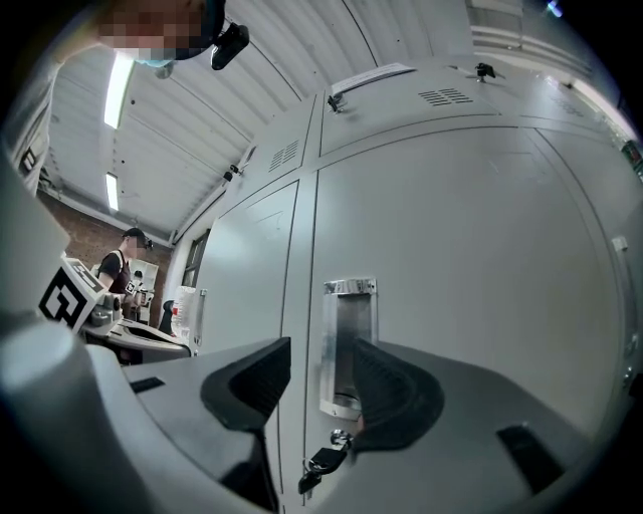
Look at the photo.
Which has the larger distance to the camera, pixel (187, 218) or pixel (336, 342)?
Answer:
Comparing how far pixel (187, 218) and pixel (336, 342) are from the camera, the farther is pixel (187, 218).
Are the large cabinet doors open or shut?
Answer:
Shut
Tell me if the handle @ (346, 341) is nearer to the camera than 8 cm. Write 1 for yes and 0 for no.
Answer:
0
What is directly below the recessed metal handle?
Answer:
A lock with keys hanging from it is directly below the handle.
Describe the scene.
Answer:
A gripper with two black fingertips is in front of large pale grey cabinet doors with a recessed metal handle and keys in a lock. To the left, a person in a dark cap stands near white equipment by a brick wall, and part of another person shows at the top. The ceiling is white and ribbed, with bright strip lights.
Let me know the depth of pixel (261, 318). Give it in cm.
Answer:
Pixel (261, 318) has a depth from the camera of 14.7 cm.
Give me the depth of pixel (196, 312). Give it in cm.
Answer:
The camera sees pixel (196, 312) at a depth of 24.4 cm.
